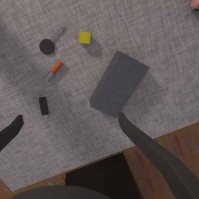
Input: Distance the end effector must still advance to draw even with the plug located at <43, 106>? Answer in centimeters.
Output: I'd say 12.9 centimeters.
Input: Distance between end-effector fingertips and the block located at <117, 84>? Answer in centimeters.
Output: 13.2 centimeters, roughly.
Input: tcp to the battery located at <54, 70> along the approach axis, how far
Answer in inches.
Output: Roughly 5.1 inches ahead of the tips.
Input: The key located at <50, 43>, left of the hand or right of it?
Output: The answer is left.
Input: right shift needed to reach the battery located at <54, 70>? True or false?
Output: False
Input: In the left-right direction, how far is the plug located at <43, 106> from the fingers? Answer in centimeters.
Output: It's 6.0 centimeters to the left.
